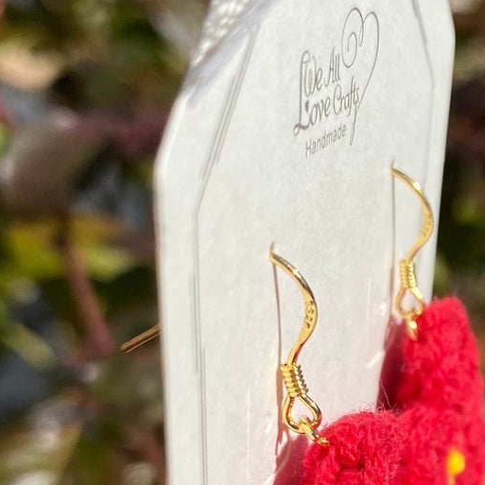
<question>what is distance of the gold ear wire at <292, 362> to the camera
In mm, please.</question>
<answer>158</answer>
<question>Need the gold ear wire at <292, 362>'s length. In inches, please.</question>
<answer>0.6</answer>
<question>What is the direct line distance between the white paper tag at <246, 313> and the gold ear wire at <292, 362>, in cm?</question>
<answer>0.8</answer>
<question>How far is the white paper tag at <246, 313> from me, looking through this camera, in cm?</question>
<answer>15.2</answer>
